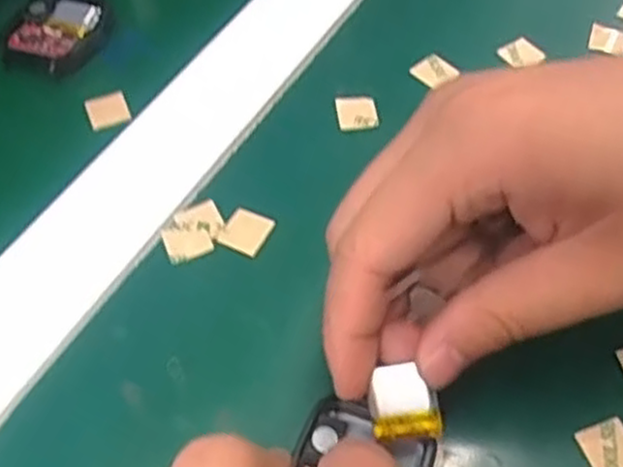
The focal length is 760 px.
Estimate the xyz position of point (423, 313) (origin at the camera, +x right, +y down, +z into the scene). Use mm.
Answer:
(33, 24, 225)

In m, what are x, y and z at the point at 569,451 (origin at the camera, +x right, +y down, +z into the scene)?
(0.076, 0.064, 0.221)

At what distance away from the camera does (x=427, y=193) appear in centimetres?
17.8

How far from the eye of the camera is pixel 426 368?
0.201 meters

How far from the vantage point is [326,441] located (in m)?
0.214

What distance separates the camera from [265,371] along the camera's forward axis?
23.6 cm

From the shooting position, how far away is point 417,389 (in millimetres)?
207

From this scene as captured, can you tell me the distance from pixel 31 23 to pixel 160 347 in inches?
6.66

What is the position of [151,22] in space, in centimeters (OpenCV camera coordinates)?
(-21.5, -28.4, 103.6)

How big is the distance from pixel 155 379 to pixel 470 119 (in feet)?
0.416

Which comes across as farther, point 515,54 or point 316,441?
point 515,54

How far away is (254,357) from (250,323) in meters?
0.012

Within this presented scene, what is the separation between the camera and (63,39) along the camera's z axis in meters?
0.321

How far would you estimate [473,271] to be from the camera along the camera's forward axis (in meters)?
0.218

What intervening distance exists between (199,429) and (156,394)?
0.018 metres

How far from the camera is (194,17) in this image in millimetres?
1040

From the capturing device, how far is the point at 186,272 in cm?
25.7

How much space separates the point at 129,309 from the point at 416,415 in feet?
0.328

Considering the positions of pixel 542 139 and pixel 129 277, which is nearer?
pixel 542 139

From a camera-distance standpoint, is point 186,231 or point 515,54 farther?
point 515,54

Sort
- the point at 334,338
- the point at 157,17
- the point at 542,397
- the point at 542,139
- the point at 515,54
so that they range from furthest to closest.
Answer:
the point at 157,17, the point at 515,54, the point at 542,397, the point at 334,338, the point at 542,139

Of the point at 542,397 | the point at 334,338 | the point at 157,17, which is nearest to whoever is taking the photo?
the point at 334,338

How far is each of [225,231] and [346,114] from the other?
0.070 m
